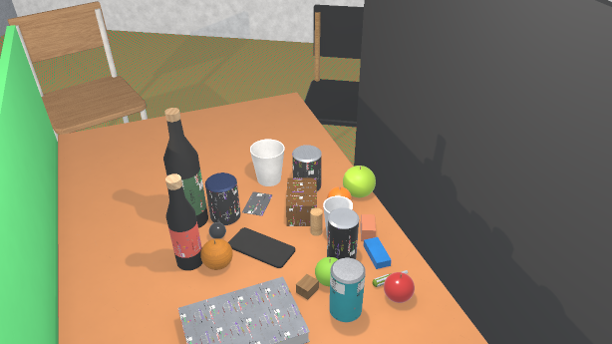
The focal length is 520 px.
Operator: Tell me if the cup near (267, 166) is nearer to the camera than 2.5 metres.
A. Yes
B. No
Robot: A.
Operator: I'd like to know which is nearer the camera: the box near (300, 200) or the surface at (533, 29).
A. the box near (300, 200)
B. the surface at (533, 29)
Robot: B.
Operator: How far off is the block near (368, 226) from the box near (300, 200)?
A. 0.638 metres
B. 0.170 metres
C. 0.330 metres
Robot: B.
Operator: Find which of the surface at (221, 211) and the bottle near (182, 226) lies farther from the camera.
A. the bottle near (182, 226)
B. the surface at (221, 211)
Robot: B.
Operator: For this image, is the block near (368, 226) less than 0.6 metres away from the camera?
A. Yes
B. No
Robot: B.
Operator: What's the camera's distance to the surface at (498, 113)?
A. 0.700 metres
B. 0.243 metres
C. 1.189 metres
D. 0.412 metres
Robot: C.
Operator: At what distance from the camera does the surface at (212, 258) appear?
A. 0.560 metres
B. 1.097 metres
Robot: B.
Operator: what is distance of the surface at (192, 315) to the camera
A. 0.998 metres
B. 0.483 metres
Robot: A.
